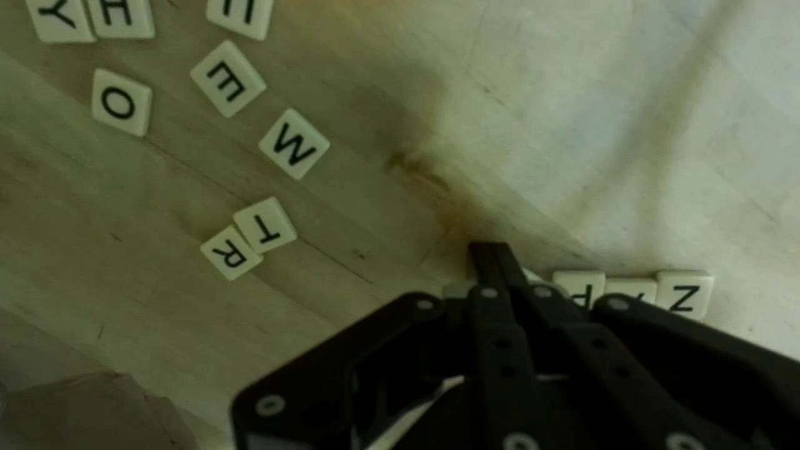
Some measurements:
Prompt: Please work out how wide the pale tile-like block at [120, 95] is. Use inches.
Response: 0.8 inches.

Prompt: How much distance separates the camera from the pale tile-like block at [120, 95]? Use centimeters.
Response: 15.9 centimeters.

